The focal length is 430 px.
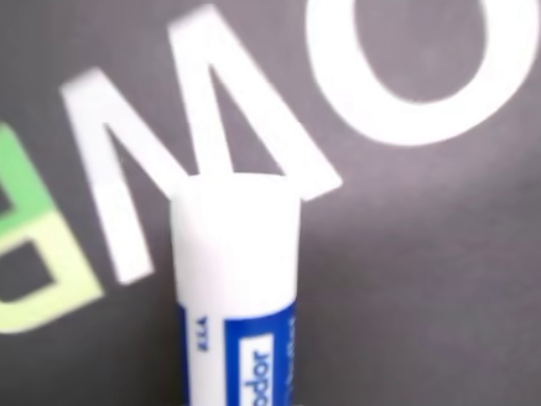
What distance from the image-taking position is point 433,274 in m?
0.086

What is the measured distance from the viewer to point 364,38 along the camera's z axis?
3.13 inches

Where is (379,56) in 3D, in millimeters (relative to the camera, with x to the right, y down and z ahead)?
(20, -26, 80)

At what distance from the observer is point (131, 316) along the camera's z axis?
9.2cm

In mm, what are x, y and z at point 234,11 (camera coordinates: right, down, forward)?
(-7, -35, 80)

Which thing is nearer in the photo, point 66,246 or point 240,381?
point 240,381

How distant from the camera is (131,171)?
0.087 metres

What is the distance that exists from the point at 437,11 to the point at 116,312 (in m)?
0.086

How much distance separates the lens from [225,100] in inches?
3.27

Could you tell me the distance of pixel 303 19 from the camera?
8.0cm

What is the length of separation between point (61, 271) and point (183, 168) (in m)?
0.036

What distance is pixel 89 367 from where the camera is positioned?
3.73 inches

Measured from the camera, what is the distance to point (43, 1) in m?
0.082

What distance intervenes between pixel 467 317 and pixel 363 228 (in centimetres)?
2.8

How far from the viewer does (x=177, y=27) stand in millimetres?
81

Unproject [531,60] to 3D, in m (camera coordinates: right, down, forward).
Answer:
(0.045, -0.025, 0.078)

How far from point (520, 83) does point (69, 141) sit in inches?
3.35

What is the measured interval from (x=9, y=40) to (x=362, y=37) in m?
0.067

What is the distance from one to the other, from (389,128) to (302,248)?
1.11 inches

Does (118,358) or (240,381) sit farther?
(118,358)
